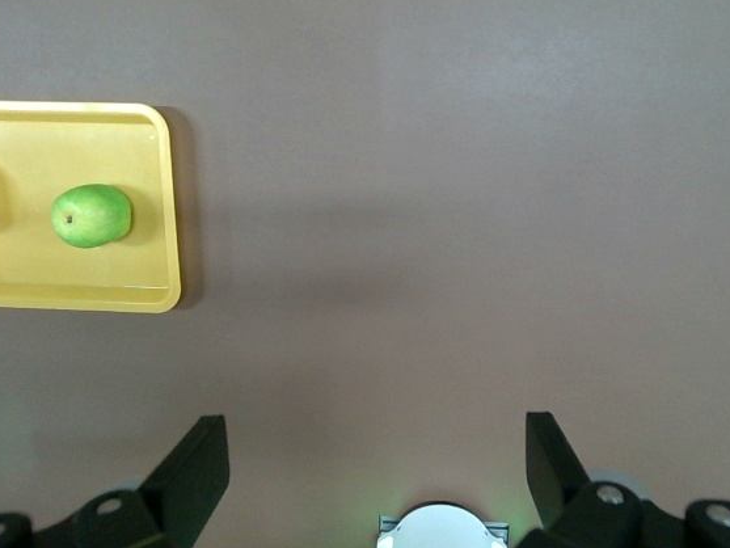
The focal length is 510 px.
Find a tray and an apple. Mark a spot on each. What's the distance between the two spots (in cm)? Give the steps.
Tray: at (47, 147), depth ≈ 64.4 cm
Apple: at (91, 215), depth ≈ 59.3 cm
Gap across the image ≈ 12.6 cm
Depth gap = 64.4 - 59.3 = 5.1 cm
Total distance = √(gap across the image² + depth gap²) = √(12.6² + 5.1²) = 13.6 cm
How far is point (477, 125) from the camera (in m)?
0.61
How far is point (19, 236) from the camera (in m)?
0.68
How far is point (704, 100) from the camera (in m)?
0.58
